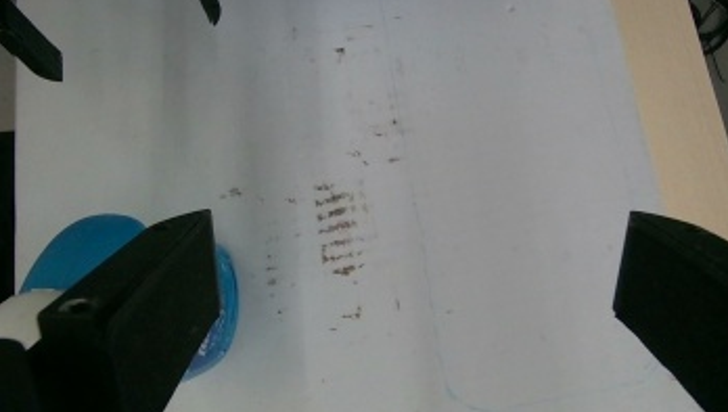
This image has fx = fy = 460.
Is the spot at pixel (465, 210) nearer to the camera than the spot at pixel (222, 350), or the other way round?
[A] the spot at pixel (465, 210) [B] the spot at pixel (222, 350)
[B]

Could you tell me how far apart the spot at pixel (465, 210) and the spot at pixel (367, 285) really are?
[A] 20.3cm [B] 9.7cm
[B]

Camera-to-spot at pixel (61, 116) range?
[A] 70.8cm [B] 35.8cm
[B]

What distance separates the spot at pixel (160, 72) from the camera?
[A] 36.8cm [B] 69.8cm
[A]

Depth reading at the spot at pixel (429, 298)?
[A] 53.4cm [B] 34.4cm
[B]

